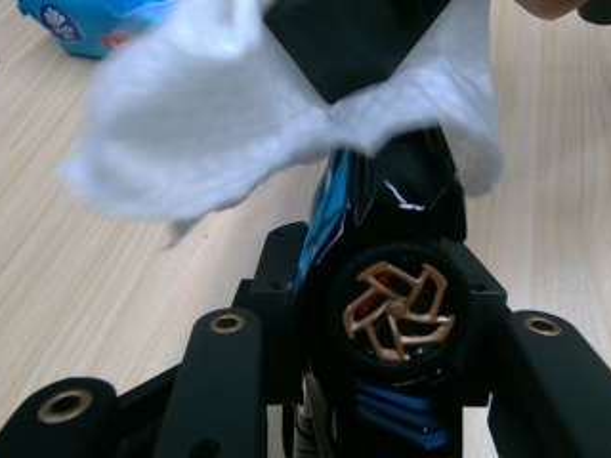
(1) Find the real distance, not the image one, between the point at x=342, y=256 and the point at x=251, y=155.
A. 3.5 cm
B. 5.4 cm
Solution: A
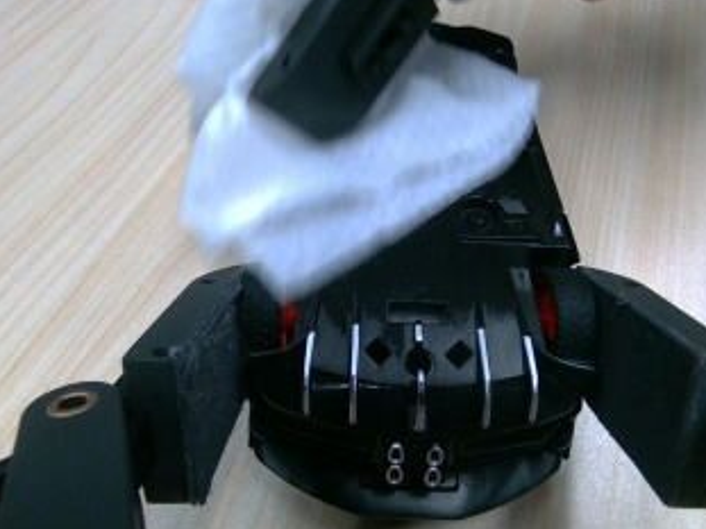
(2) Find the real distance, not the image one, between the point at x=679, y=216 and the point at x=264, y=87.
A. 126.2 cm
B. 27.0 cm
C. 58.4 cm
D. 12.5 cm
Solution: D
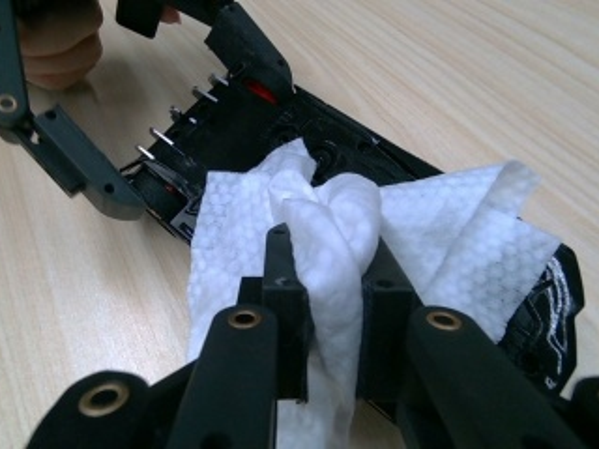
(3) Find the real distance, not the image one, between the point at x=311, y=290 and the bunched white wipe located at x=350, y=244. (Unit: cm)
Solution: 1.3 cm.
